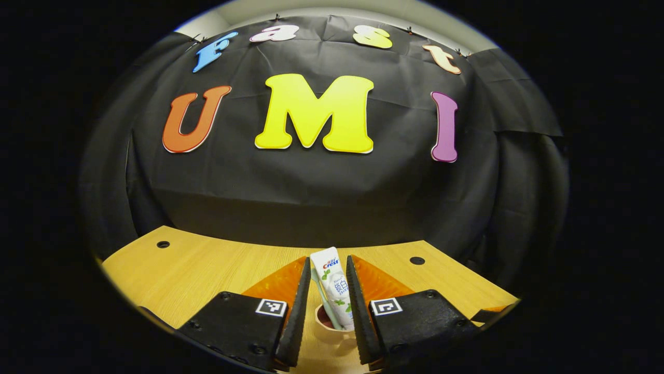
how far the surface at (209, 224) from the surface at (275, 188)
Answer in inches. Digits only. 10.8
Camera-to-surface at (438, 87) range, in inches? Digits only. 16.8
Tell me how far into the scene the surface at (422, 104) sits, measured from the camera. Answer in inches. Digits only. 17.7
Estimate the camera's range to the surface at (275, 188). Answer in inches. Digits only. 17.1
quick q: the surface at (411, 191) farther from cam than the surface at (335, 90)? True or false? true
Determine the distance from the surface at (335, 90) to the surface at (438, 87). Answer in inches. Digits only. 17.1
